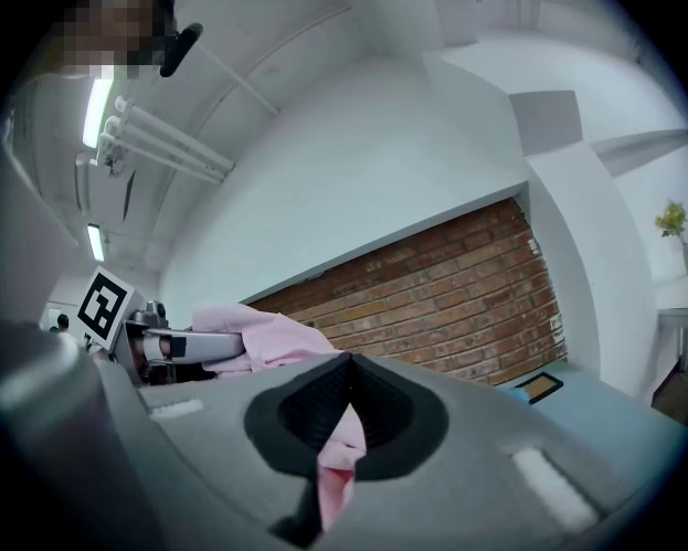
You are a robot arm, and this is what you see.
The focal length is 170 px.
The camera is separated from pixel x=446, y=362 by 534 millimetres.
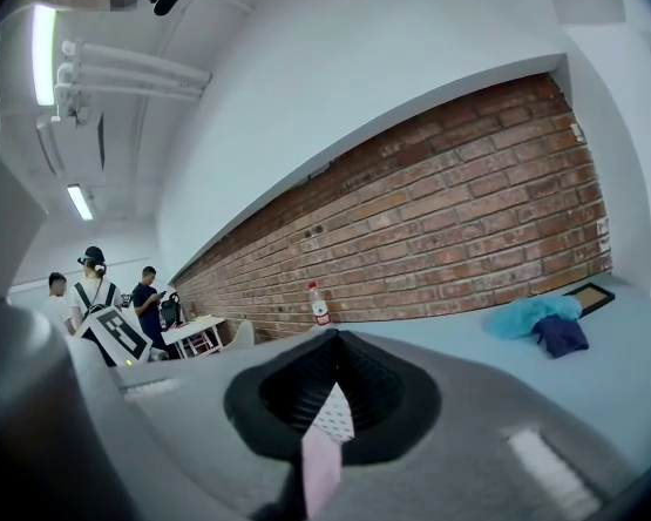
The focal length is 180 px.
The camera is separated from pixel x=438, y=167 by 454 millimetres.
